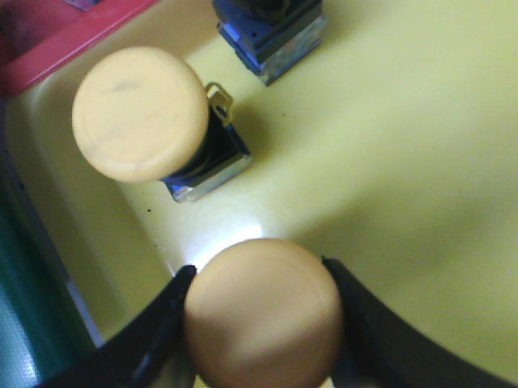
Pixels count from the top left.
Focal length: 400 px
Query: Would the robot find the yellow button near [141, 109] narrow enough for its fingers, which open to 70 millimetres? (Y/N)
Result: Y
Query: quick one: does the yellow tray near [382, 143] move right or left to get to the yellow button?
Result: Left
Query: quick depth q: does the yellow tray near [382, 143] need to go farther from the cam or closer to the cam to get to the yellow button?
Result: Closer
